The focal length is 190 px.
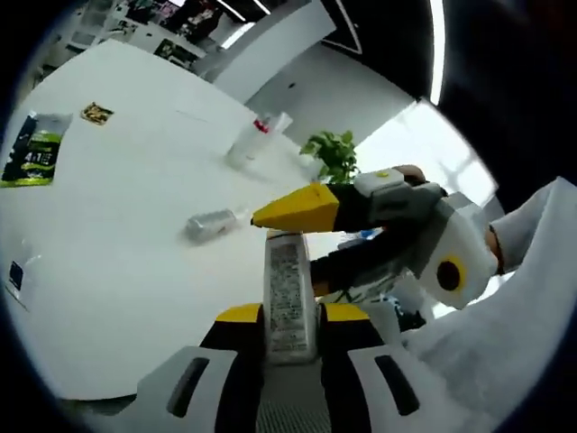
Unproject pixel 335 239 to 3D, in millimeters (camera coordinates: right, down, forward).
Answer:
(181, 93, 774)

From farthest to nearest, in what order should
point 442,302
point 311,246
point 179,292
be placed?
point 311,246 → point 179,292 → point 442,302

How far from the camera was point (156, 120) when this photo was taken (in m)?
0.306

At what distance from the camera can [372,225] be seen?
0.113 meters

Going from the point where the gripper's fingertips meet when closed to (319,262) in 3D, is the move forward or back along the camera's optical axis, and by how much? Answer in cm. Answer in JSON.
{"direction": "forward", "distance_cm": 1.9}

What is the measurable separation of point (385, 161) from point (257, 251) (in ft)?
8.088

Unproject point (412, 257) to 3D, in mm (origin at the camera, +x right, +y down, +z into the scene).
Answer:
(105, 35, 140)

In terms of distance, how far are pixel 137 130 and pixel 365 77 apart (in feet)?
10.891

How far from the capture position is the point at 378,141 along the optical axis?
231.0cm

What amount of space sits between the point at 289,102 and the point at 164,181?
3258 mm

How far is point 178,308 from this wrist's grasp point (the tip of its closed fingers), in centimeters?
13.7

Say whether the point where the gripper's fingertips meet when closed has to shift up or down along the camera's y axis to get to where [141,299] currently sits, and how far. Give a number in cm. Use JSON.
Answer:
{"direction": "down", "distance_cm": 3.3}

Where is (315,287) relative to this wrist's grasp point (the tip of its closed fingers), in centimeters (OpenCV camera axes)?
(2.0, 0.3, 1.5)

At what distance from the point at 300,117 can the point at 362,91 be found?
43.71 inches

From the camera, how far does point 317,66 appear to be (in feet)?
8.776

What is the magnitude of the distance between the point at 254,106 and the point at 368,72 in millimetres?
2179

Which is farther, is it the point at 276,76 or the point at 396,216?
the point at 276,76

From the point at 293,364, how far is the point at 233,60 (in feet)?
9.836

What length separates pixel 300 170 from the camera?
106.2 centimetres

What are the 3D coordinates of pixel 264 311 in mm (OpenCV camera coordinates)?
(-15, 51, 93)

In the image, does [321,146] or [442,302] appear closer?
[442,302]

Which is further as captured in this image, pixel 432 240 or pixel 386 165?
pixel 386 165

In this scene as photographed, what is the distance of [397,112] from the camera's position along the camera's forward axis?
215.7 cm

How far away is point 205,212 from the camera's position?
292 mm

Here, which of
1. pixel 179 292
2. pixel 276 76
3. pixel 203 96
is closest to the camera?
pixel 179 292

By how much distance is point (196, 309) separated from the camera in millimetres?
181

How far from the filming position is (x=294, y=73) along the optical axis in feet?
9.395
